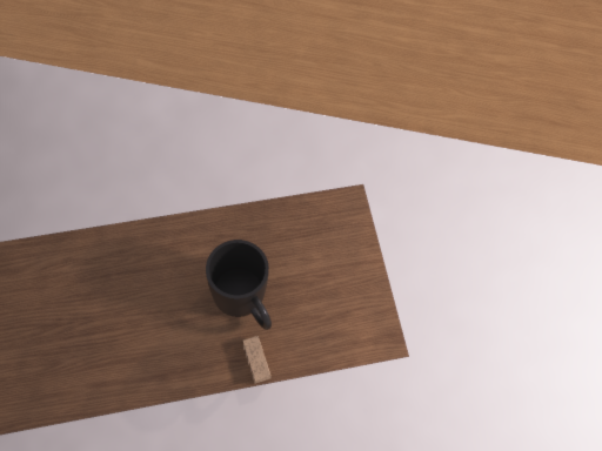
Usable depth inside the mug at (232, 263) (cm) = 8.6
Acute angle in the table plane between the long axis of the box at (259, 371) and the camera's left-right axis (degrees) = 71
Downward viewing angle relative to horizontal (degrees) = 66
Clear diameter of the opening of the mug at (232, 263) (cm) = 7.3
